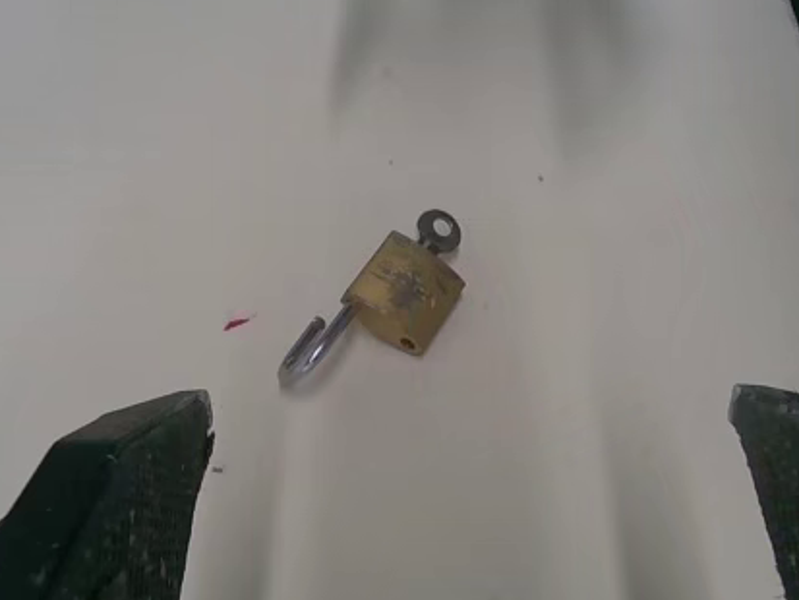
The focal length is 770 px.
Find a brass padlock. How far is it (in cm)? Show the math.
Location: (405, 291)
Edge pixels: (351, 286), (422, 351)
Apparent size = √((422 − 351)² + (351 − 286)²) = 96 px
Real size ≈ 2.4 cm
Depth = focal length × real size / apparent size = 770 × 2.4 / 96 = 19.2 cm
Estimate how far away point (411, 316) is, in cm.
18.8
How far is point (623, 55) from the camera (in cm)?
25.4
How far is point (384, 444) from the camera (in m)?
0.184
